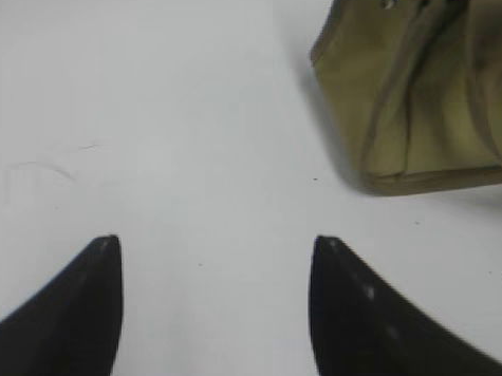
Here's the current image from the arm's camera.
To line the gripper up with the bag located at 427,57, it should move 0.138 m right and 0.004 m up.
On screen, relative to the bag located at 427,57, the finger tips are lower.
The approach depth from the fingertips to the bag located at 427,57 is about 0.234 m.
